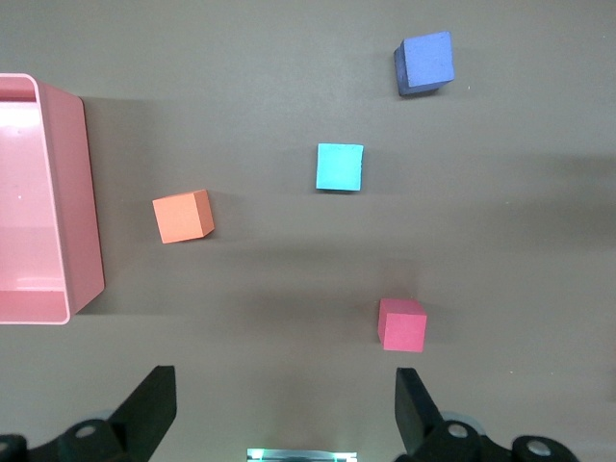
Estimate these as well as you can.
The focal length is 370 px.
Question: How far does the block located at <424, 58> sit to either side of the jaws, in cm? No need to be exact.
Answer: 15 right

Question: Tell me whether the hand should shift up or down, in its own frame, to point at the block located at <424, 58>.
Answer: up

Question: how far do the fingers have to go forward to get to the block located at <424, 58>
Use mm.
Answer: 324

